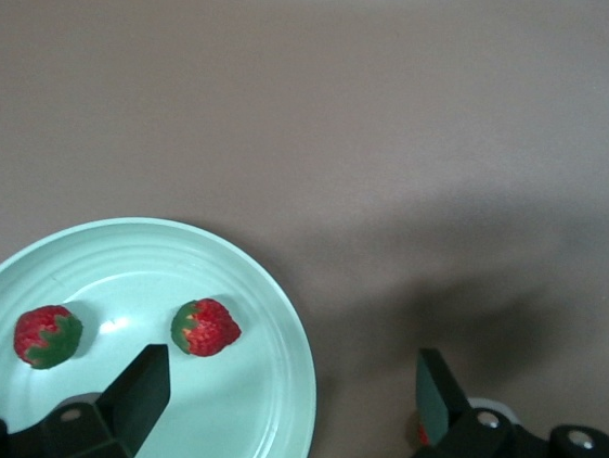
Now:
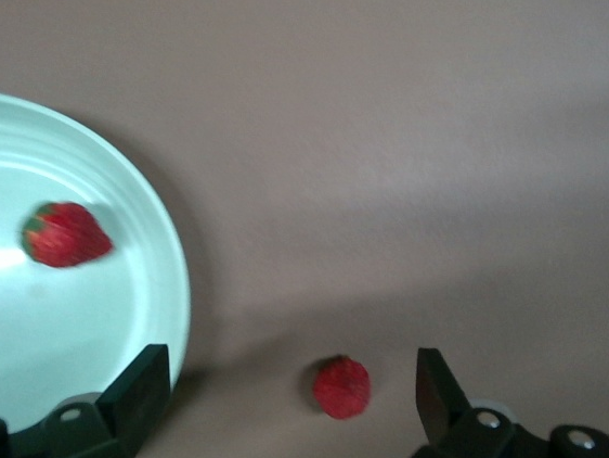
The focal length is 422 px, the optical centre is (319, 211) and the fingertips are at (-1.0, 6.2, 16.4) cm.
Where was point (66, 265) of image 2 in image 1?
[213, 353]
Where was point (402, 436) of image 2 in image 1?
out of view
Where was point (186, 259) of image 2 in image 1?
[307, 338]
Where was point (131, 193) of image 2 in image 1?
[251, 283]
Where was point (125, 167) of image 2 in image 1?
[247, 262]
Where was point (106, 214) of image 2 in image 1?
[230, 302]
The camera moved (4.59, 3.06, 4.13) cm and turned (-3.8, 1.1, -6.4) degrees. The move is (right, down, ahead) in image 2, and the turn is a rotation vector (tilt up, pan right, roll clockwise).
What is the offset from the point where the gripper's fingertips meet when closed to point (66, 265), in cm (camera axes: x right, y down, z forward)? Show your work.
Match in image 1: (213, 353)
Lens distortion: small
Without the rotation = (213, 353) rotated by (3.8, -1.1, 6.4) degrees = (193, 310)
Disparity in x = 193 − 66 = 127 px
Pixels from centre = 193 − 319 = -126 px
Depth = (focal length × move right − pixels from centre × move ahead) ÷ disparity = (422 × 4.59 − (-126) × 4.13) ÷ 127 = (1936.98 − (-520.38)) ÷ 127 = 2457.36 ÷ 127 = 19.3 cm
Right of the camera ≈ -11.7 cm
Down from the camera ≈ 2.5 cm
From the fingertips = (right, down, depth) − fingertips = (-11.7, 2.5, 19.3) − (-1.0, 6.2, 16.4) = (-10.7, -3.7, 2.9) cm
Would closing now pinch that exact spot? no
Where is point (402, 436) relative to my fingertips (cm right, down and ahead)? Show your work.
Match in image 1: out of view, so can't triangulate
Depth ≈ 24.6 cm
Right of the camera = (x − centre x) × depth ÷ focal length = (402 − 319) × 24.6 ÷ 422 = 4.8 cm
Down from the camera = (y − centre y) × depth ÷ focal length = (436 − 211) × 24.6 ÷ 422 = 13.1 cm
From the fingertips = (right, down, depth) − fingertips = (4.8, 13.1, 24.6) − (-1.0, 6.2, 16.4) = (5.8, 6.9, 8.2) cm
Would closing now pinch that exact spot? no
